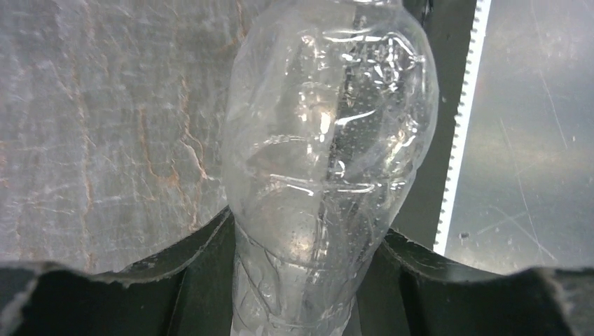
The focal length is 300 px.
**Question:** what is distance of the point at (578,152) to the camera
**Answer:** About 318 mm.

**Question:** what is distance of the point at (197,82) to the camera
**Answer:** About 269 mm.

**Question:** what is distance of the point at (547,87) to the camera
**Answer:** About 313 mm.

**Question:** what is distance of the point at (566,206) to the camera
**Answer:** About 316 mm.

**Question:** what is distance of the point at (221,173) to the camera
**Answer:** About 272 mm.

**Question:** what is distance of the point at (186,24) to the camera
**Answer:** About 267 mm.

**Question:** Are the camera and the point at (538,28) separated by more than 200 mm?
**Answer:** Yes.

**Question:** Checking: how far is the point at (566,206) from the point at (538,28)?
**Answer:** About 189 mm.

